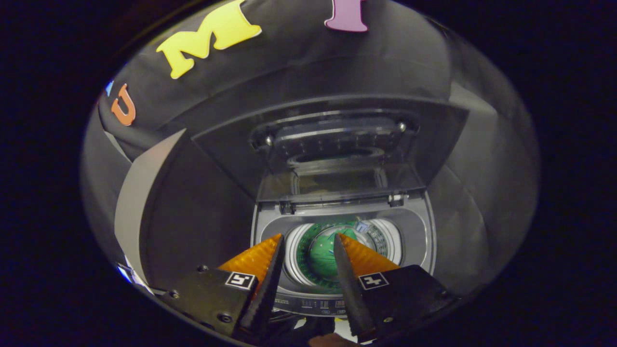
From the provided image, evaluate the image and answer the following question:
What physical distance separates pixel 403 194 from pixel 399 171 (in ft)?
0.282

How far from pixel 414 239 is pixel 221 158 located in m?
0.402

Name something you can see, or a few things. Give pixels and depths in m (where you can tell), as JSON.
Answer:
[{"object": "grey top-loading washing machine", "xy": [414, 226], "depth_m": 0.263}, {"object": "green garment", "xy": [324, 256]}, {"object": "grey panel", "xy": [140, 193]}]

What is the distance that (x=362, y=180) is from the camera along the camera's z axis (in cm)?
24.8

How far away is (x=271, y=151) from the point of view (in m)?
0.191

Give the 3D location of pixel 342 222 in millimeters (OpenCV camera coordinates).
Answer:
(65, 116, 319)

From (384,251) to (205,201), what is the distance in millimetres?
387

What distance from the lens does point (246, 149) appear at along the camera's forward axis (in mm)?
188

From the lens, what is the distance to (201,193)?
22.6cm

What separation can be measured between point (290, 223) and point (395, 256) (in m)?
0.252

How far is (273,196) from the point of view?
0.965 feet

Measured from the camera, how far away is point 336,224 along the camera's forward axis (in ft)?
1.049

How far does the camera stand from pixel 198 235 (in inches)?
7.66

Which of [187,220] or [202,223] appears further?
[202,223]

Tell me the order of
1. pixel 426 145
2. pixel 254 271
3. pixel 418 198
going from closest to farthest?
pixel 254 271
pixel 426 145
pixel 418 198

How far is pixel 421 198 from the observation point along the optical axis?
28.3cm

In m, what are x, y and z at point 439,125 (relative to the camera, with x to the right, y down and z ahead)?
(0.165, -0.075, 0.138)
